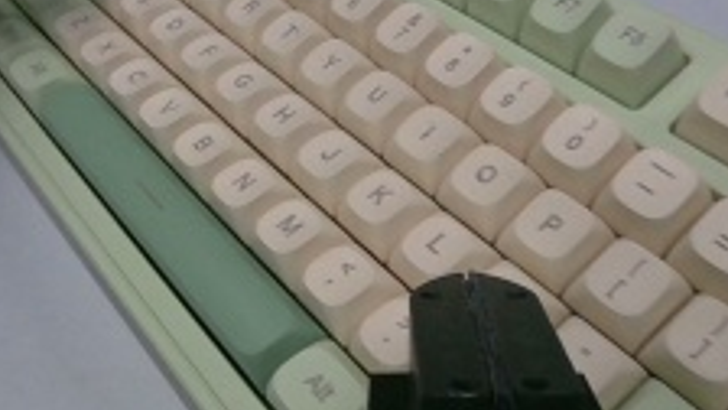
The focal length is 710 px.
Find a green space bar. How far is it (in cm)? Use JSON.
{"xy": [261, 327], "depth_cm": 14.5}
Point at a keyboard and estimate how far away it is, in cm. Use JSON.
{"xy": [323, 102], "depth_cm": 17.8}
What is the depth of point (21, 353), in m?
0.187
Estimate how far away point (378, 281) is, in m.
0.144
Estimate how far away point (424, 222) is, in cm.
14.9
